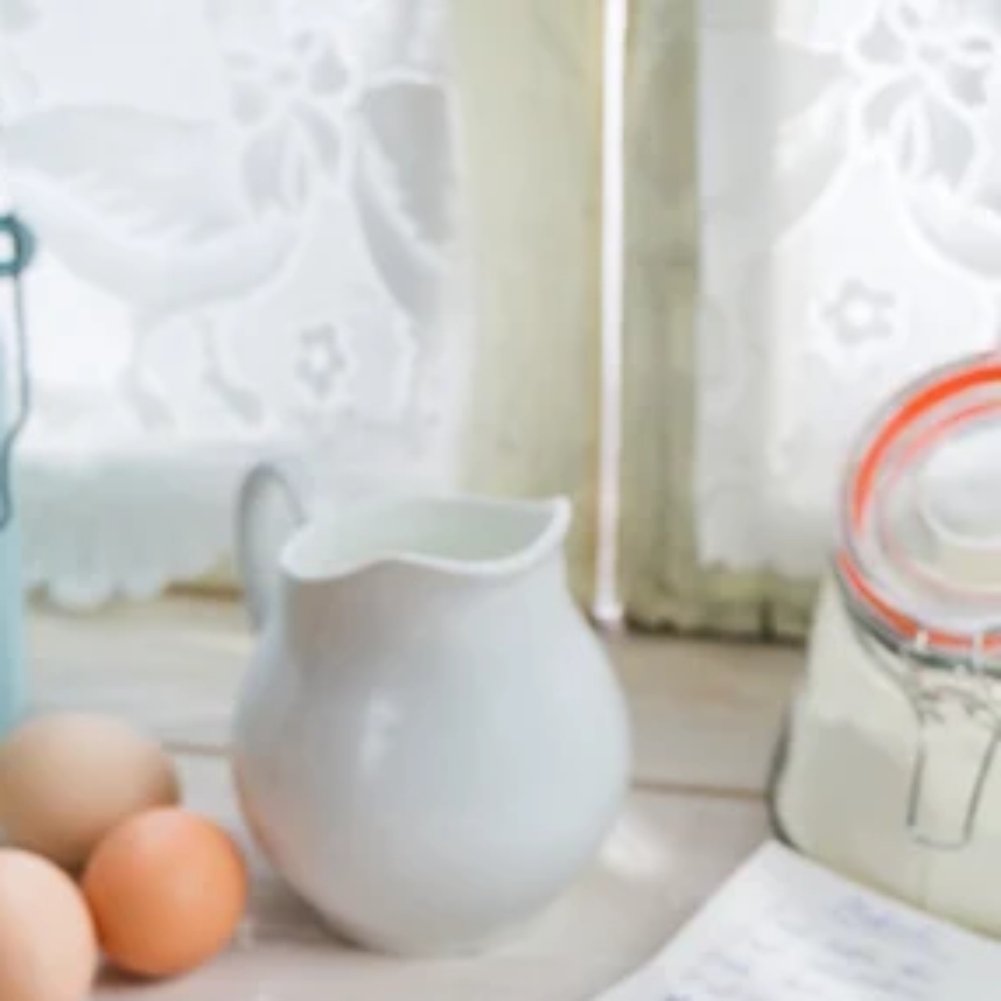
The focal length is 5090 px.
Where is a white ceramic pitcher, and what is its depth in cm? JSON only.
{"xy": [421, 715], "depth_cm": 145.1}
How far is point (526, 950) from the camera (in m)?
1.514
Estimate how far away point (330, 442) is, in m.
1.632
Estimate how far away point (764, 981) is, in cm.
146.7
